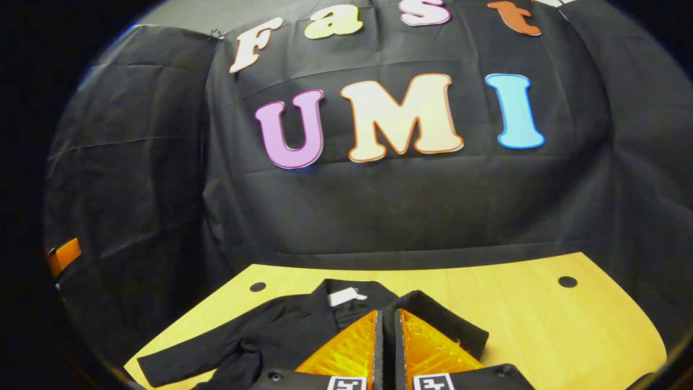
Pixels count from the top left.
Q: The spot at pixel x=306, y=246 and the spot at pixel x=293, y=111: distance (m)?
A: Approximately 0.586m
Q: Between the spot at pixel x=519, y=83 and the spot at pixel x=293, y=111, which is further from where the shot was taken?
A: The spot at pixel x=293, y=111
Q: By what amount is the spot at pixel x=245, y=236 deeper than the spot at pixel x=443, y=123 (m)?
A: Approximately 0.327m
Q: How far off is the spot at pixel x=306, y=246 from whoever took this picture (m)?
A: Approximately 0.906m
